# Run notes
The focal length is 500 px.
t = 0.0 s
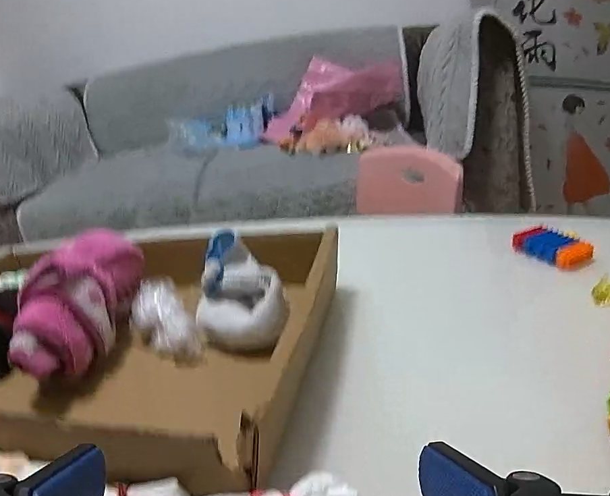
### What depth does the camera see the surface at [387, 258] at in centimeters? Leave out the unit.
42.4

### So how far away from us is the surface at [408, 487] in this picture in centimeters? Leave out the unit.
18.9

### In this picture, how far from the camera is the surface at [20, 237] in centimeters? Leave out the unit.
131.9

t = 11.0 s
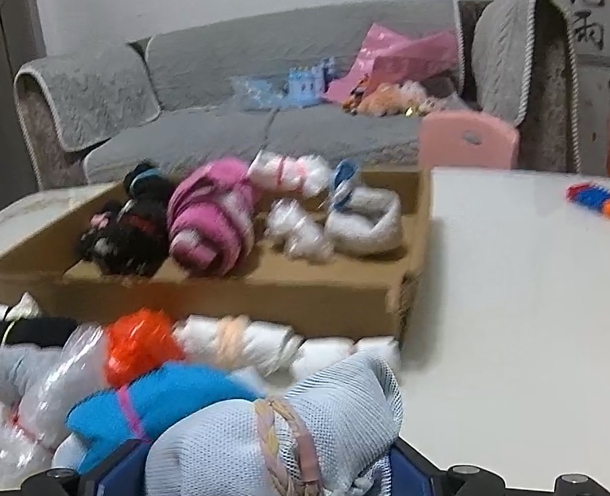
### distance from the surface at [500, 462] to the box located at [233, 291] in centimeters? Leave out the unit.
16.0

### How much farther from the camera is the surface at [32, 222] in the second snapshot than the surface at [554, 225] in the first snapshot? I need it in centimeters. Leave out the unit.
14.8

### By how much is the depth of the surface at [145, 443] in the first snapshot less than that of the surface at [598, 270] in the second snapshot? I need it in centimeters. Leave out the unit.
16.5

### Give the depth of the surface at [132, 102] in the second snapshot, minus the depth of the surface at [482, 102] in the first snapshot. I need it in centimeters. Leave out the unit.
65.3

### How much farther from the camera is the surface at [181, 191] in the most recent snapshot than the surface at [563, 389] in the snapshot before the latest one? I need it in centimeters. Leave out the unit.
13.2

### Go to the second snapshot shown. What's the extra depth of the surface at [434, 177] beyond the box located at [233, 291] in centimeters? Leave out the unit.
29.4

